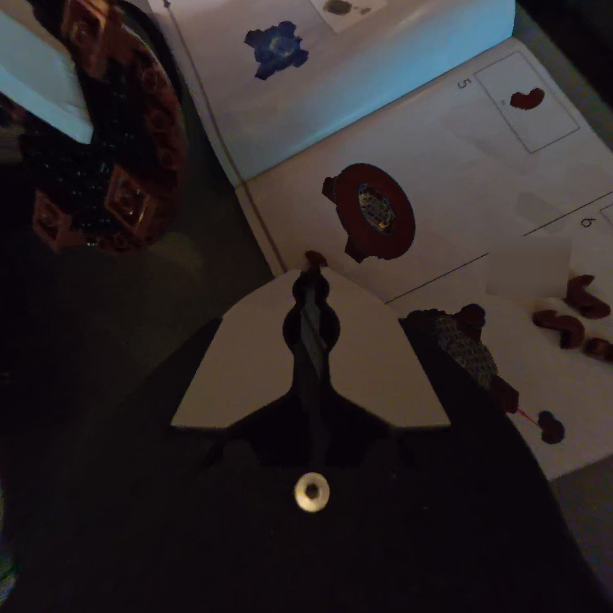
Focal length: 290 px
depth from camera for the surface at x=111, y=367
Answer in mm. Digits only.
Answer:
166
Say the depth of the surface at x=293, y=390. Answer in mm. Digits only.
Answer:
73
Less than 68 mm from the camera: is that where the surface at x=212, y=285 is? (Y/N)
Answer:
N
Which one is deeper in the image, the surface at x=513, y=384 or the surface at x=16, y=425?
Answer:
surface at x=16, y=425
